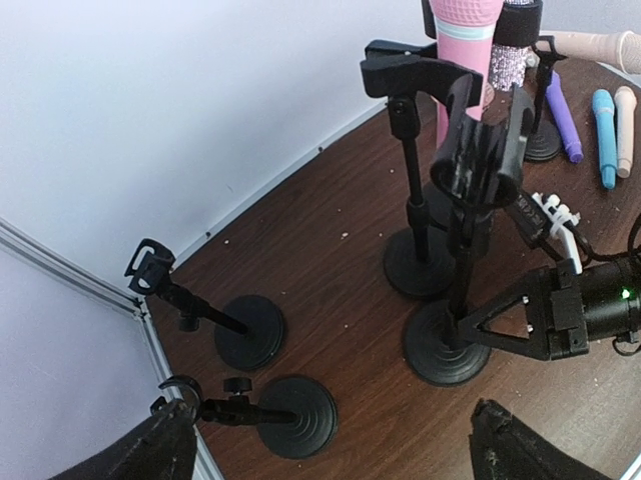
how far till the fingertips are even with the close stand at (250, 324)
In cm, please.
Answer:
32.0 cm
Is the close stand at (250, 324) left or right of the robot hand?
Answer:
left
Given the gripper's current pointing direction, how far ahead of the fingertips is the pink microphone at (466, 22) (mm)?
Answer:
115 mm
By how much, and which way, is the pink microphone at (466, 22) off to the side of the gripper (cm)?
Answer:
right by 7.0 cm
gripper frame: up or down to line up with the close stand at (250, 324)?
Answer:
down
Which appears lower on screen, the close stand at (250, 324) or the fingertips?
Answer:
the fingertips
